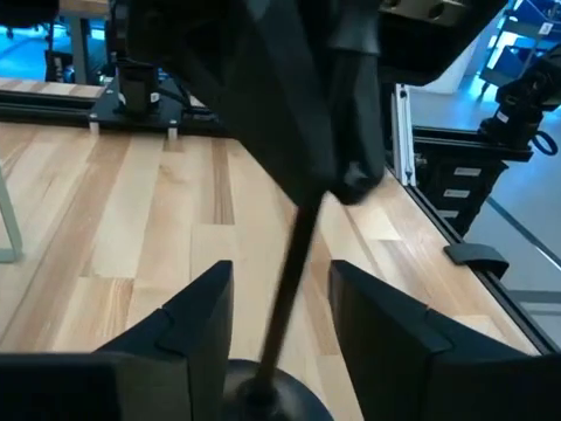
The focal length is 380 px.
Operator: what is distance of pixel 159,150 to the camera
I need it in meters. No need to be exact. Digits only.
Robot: 0.52
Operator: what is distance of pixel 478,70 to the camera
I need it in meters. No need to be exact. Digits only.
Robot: 3.79
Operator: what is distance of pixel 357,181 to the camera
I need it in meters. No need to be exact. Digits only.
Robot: 0.09
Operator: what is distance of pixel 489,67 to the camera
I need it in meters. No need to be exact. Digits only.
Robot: 3.75
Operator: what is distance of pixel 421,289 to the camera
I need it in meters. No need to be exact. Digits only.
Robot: 0.37
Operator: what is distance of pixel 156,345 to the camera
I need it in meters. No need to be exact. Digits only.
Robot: 0.06
